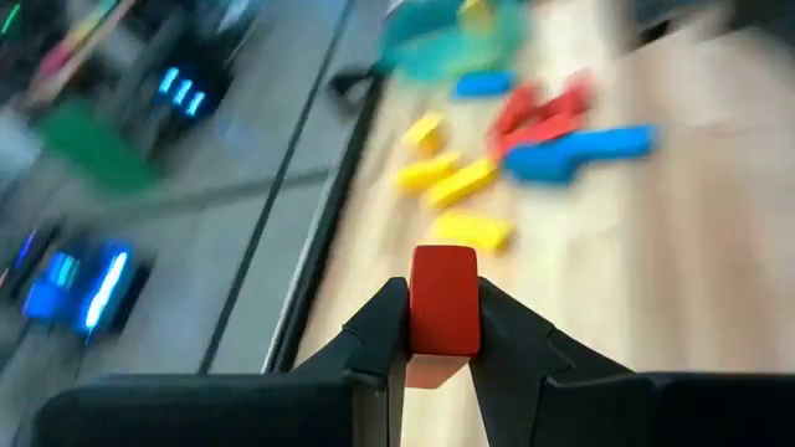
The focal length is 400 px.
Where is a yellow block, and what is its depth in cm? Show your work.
Position in the image: (473, 178)
Opposite edges: (427, 201), (494, 166)
Size in the image = √((494 − 427)² + (201 − 166)²) = 76 px
Physical size ≈ 8.0 cm
Depth = focal length × physical size / size in the image = 400 × 8.0 / 76 = 42.1 cm
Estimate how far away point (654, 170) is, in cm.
35.2
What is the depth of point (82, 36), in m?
2.77
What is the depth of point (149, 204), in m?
2.89
